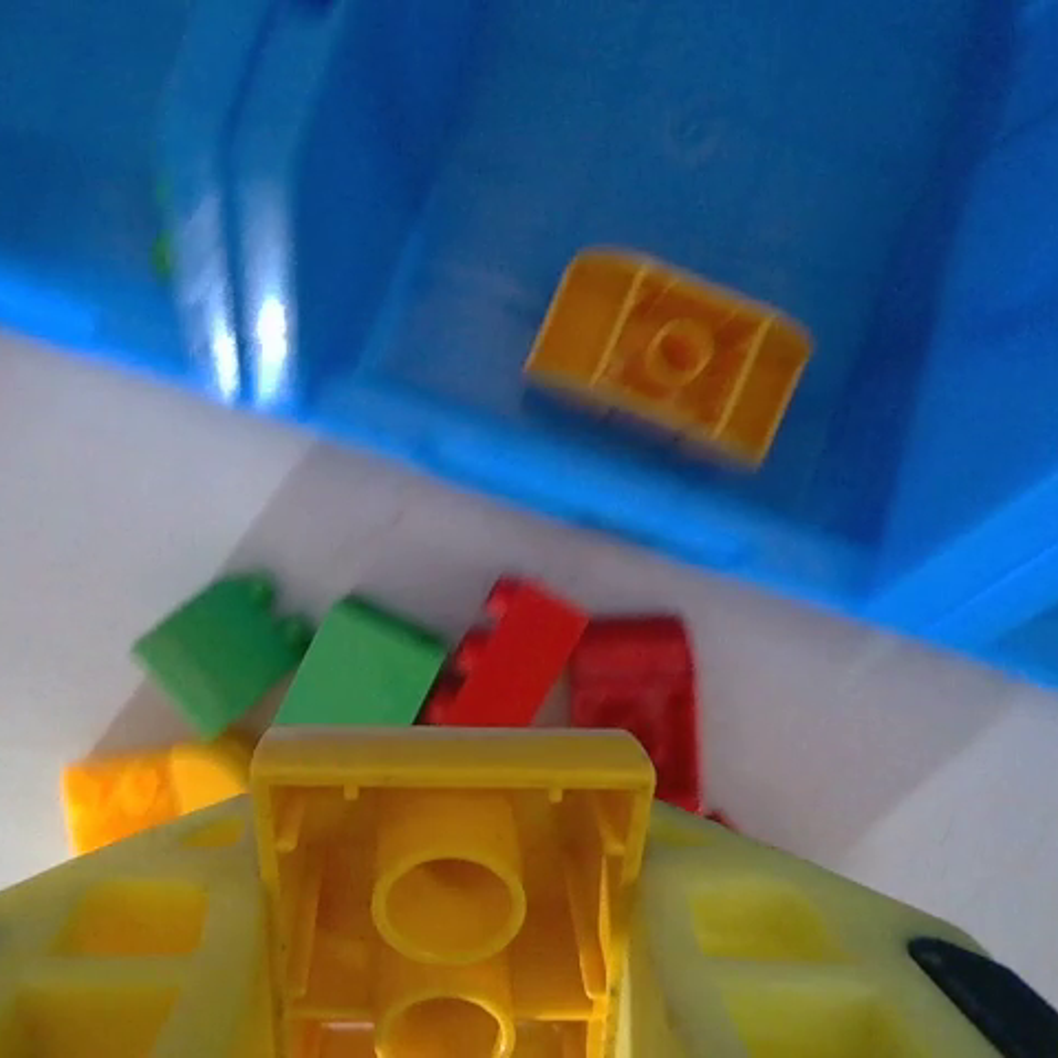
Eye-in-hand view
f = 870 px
Looking from the camera, on which side of the yellow brick @ (450, 847) would you find the orange-yellow brick @ (671, 355), left or right?
right
Dragging both straight at the camera, does the orange-yellow brick @ (671, 355) reach it after the yellow brick @ (450, 847)?
yes
If a background remover erased everything farther away than the nearer of the yellow brick @ (450, 847) and the orange-yellow brick @ (671, 355), would the yellow brick @ (450, 847) survive?
yes
After the wrist spins the camera half a turn around its viewing axis, where would the orange-yellow brick @ (671, 355) be relative to the yellow brick @ (450, 847): right or left?
left
